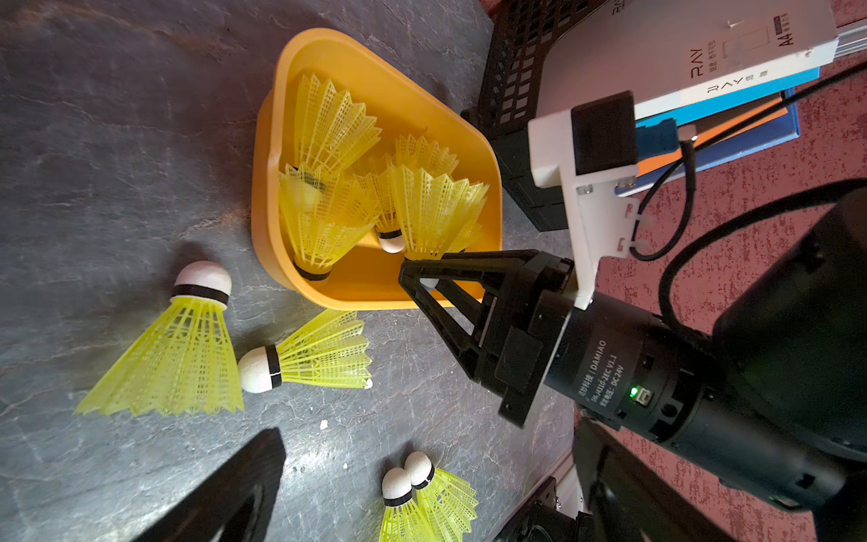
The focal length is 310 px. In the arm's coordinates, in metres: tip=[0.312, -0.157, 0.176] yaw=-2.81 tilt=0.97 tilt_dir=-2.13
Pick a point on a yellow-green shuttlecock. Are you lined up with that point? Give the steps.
Yellow-green shuttlecock: at (335, 128)
Spot straight below the gripper: (256, 368)
Error right in the image: about 0.032 m
Error up in the image: about 0.145 m
Image right, in the arm's axes = (cos(yaw), sin(yaw)) = (cos(-2.81), sin(-2.81)) = (-0.946, -0.326)
Image up, in the arm's axes = (-sin(yaw), cos(yaw)) = (0.326, -0.946)
Move = error right * image right + error up * image up = 0.032 * (-0.946, -0.326) + 0.145 * (0.326, -0.946) = (0.017, -0.148) m
Goal = tip + move = (0.312, -0.157) + (0.017, -0.148) = (0.329, -0.305) m
Distance to move = sqrt(0.017^2 + (-0.148)^2) = 0.149 m
Lined up (within 0.02 m)? 0.149 >= 0.02, so no
